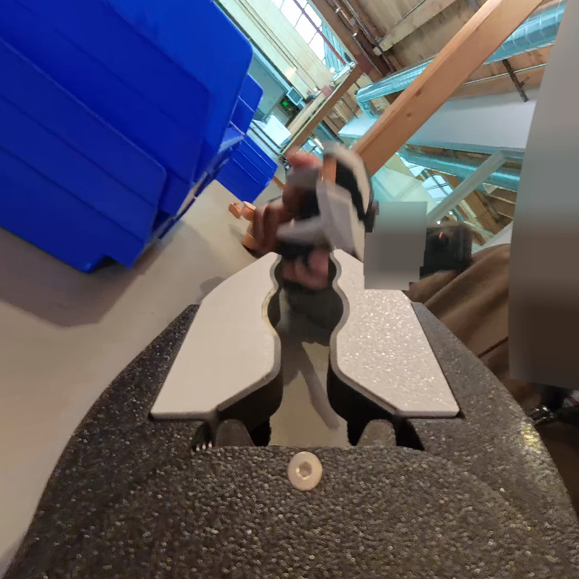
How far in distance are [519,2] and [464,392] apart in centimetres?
215.9

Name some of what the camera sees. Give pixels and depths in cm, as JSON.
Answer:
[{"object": "grey table", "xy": [39, 359], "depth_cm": 15.6}, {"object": "brown sleeve", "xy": [465, 307], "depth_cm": 33.6}]

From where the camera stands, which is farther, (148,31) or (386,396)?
(148,31)

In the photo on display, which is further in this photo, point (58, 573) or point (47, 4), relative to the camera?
point (47, 4)

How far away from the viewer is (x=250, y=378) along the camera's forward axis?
0.237ft

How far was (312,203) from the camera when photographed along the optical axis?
0.232m

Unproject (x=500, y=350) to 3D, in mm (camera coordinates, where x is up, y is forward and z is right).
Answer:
(-61, 281, 216)

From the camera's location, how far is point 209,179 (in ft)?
0.836

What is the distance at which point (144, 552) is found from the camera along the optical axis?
45 millimetres

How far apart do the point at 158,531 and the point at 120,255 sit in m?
0.188

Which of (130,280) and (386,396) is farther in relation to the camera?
(130,280)

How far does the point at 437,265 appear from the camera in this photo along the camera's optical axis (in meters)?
0.245

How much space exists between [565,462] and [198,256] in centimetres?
36.8

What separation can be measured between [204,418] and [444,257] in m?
0.240

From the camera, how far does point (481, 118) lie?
10.629ft

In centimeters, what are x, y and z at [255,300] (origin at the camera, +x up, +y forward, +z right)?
(-0.3, 9.7, -1.1)

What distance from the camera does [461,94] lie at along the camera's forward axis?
3.979m

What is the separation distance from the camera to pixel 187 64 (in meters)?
0.141
